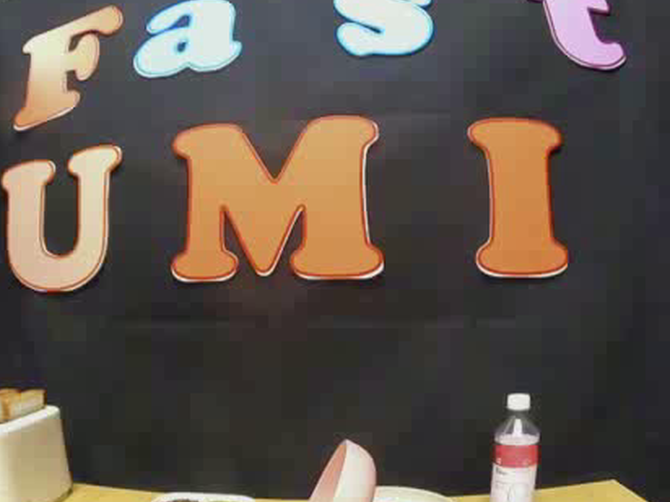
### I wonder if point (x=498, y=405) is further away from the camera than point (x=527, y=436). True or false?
True.

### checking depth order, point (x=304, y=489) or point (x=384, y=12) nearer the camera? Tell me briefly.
Going with point (x=304, y=489).

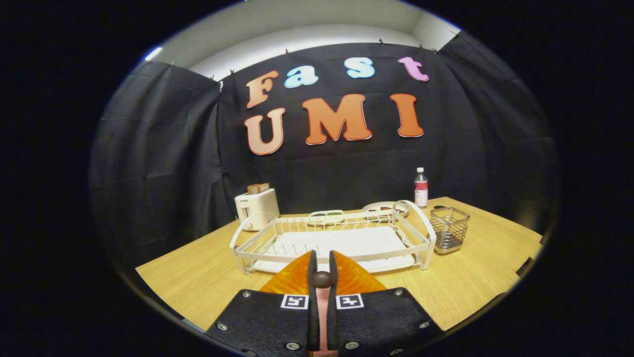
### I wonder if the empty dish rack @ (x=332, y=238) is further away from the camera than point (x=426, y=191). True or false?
False.

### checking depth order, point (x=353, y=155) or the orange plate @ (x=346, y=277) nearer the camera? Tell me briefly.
Going with the orange plate @ (x=346, y=277).

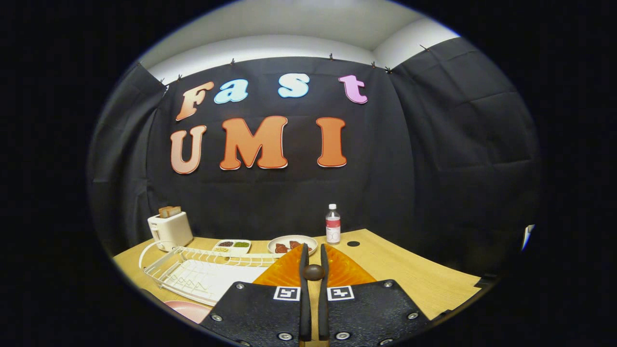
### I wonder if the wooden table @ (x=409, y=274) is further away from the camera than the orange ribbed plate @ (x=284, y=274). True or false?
True.

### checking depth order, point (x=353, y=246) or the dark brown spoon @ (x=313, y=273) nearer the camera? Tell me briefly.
Going with the dark brown spoon @ (x=313, y=273).

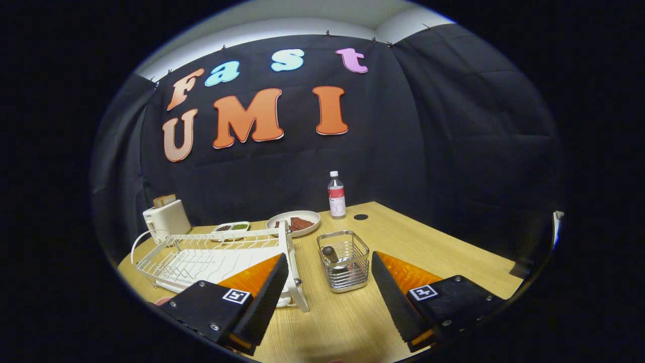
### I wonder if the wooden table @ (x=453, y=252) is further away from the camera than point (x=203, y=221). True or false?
False.

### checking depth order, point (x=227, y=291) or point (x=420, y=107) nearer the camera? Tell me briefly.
Going with point (x=227, y=291).

